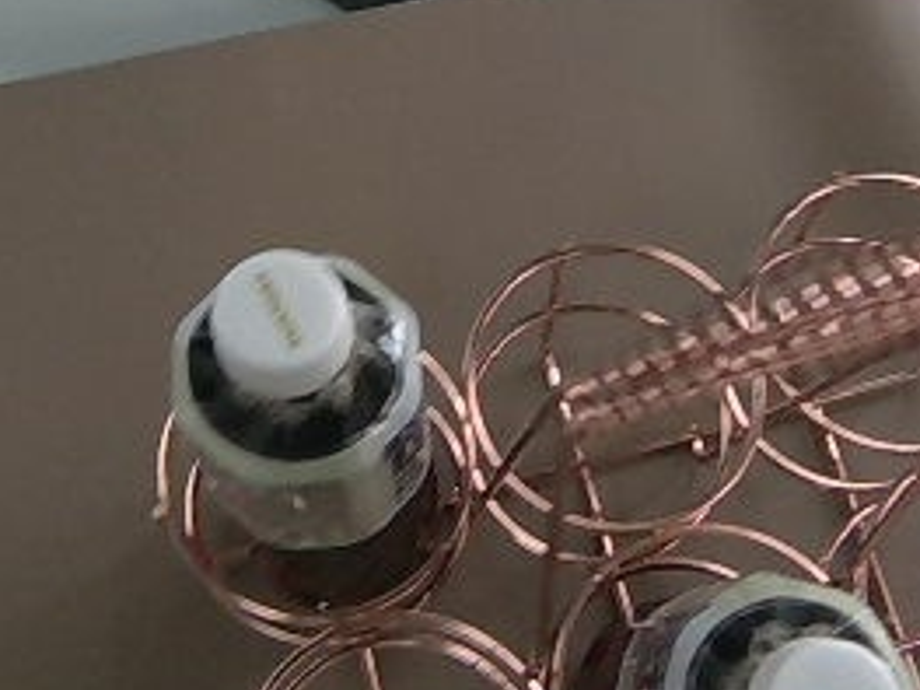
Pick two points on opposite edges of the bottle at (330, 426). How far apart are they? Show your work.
True size ≈ 5.5 cm
Edges: (187, 443), (423, 415)
Size in pixels = √((423 − 187)² + (443 − 415)²) = 238 px
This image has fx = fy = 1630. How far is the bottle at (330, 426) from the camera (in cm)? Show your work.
Distance from the camera = focal length × true size / size in pixels = 1630 × 5.5 / 238 = 37.7 cm
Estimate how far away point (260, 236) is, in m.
0.59
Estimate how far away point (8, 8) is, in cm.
72.1
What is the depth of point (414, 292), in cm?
58.6
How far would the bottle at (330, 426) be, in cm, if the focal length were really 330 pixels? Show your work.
Distance from the camera = focal length × true size / size in pixels = 330 × 5.5 / 238 = 7.6 cm
